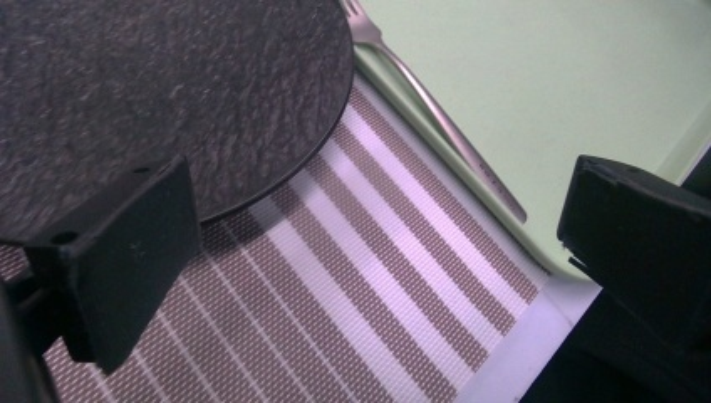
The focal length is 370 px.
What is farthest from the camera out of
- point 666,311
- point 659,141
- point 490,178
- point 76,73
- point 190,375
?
point 659,141

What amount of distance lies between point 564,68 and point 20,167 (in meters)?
0.315

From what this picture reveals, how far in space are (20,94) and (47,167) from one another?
0.037 metres

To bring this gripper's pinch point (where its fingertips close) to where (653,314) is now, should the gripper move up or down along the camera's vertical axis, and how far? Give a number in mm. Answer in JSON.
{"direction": "down", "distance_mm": 27}

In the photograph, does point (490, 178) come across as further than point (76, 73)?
Yes

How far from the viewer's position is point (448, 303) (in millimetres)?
168

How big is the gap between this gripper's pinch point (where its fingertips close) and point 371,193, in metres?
0.074

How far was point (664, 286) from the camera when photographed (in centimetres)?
6.8

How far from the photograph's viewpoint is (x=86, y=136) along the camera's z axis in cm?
15.0

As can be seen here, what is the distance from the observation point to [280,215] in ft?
0.544

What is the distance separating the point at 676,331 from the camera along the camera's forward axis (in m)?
0.067

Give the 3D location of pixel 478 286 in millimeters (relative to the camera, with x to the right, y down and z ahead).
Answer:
(59, 41, 176)

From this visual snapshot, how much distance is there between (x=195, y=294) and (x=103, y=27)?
0.136 metres

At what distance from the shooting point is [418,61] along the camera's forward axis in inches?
8.92

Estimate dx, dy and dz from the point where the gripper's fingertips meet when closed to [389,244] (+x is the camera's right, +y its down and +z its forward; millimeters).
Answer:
(11, 25, 65)

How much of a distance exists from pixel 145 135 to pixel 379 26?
15.4cm

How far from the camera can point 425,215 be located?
18.4 centimetres

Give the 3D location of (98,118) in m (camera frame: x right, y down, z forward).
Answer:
(-0.110, -0.036, 0.154)

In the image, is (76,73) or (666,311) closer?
(666,311)

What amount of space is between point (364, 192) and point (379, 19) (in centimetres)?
12.4

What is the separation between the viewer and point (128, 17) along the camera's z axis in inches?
7.01

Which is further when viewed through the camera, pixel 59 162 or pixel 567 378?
pixel 567 378

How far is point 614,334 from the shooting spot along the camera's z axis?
0.181m

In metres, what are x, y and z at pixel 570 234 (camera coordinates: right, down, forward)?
(0.051, 0.008, 0.086)

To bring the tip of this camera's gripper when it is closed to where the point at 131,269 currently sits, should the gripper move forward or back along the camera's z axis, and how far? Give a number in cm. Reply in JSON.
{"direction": "back", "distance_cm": 4.3}

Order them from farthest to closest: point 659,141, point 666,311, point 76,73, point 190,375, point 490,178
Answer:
point 659,141 → point 490,178 → point 76,73 → point 190,375 → point 666,311

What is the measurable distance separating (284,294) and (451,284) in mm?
78
